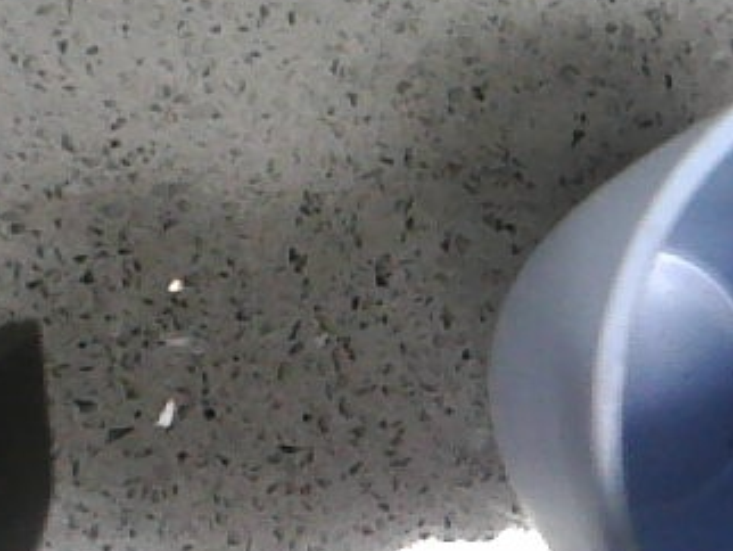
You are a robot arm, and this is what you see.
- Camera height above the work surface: 203 millimeters
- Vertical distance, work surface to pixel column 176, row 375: 0 millimeters
